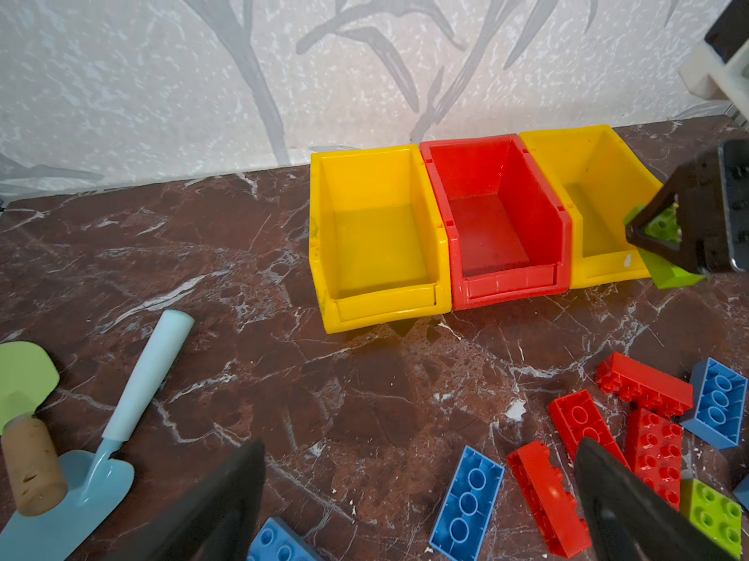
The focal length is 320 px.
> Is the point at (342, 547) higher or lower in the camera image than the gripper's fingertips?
The point at (342, 547) is lower in the camera image.
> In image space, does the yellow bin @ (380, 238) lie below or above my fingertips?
The yellow bin @ (380, 238) appears above the fingertips in the 2D image.
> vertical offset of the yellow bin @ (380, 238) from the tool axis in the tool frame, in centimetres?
It's 4.3 cm down in the gripper's frame.
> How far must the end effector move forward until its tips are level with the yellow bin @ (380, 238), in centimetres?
Roughly 29.6 cm ahead of the tips.
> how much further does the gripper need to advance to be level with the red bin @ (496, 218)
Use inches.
Roughly 12.9 in ahead of the tips.
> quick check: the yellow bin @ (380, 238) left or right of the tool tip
My answer: left.
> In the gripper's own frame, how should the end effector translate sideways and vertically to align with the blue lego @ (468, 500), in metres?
Move the gripper 0.036 m right and 0.149 m down.
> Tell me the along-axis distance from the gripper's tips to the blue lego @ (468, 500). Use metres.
That'd be 0.073 m.
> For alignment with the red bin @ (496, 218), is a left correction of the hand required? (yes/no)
no
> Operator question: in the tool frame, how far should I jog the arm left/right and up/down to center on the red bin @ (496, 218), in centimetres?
Aligning the claw with the red bin @ (496, 218) in the gripper frame takes 9.9 cm right and 2.9 cm down.
